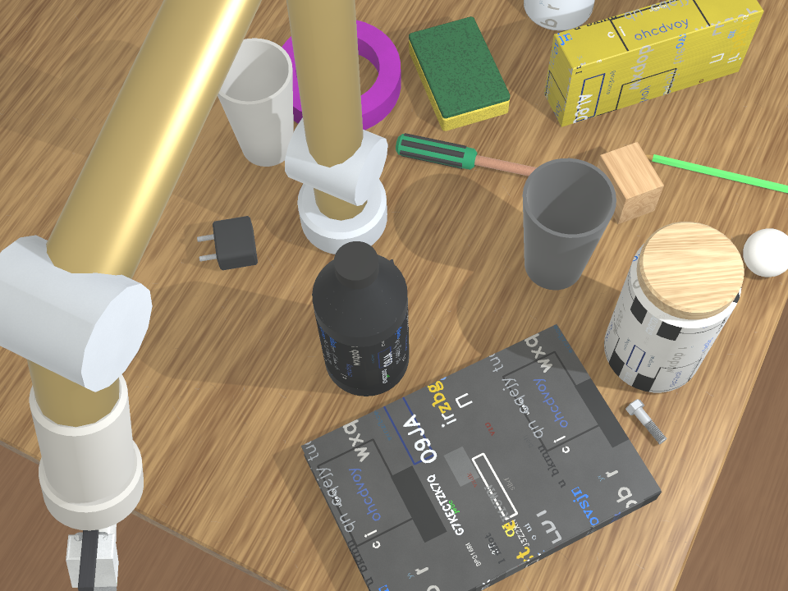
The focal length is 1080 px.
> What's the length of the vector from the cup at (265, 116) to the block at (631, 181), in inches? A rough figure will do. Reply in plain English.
The cup at (265, 116) and the block at (631, 181) are 12 inches apart.
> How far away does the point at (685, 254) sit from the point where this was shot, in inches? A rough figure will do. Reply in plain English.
Measured from the camera, the point at (685, 254) is 29 inches away.
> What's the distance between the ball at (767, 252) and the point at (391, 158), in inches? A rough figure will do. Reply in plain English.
distance from the ball at (767, 252) to the point at (391, 158) is roughly 13 inches
